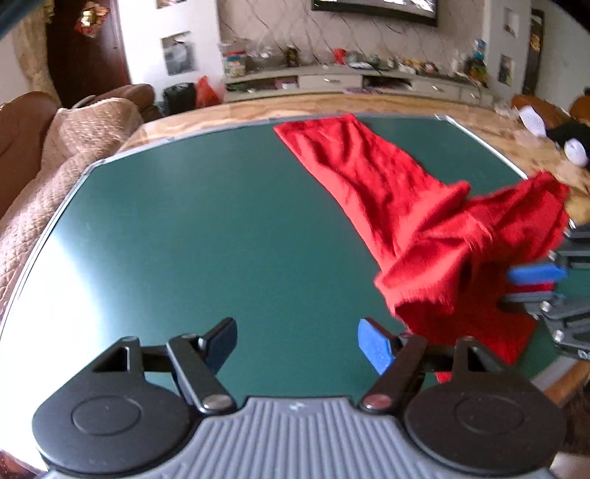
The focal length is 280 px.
[request] For the TV cabinet at pixel <331, 79> and the red garment at pixel <373, 172>, which is farther from the camera?
[reply] the TV cabinet
[request] Determine whether the point at <181, 59> or the marble-patterned table at pixel <405, 101> is closer to the camera.
[reply] the marble-patterned table at pixel <405, 101>
[request] I'd like to know which is nearer the camera: the point at <260, 179> or the point at <314, 81>.
[reply] the point at <260, 179>
[request] Along the viewing direction, how far away is the point at <130, 75>?
[reply] 158.8 cm
[request] Straight-line distance, the red garment at pixel <373, 172> to the TV cabinet at pixel <331, 79>?
[reply] 174.7 cm
[request] Which is farther away in this picture, the point at <162, 331> or the point at <404, 366>?
[reply] the point at <162, 331>
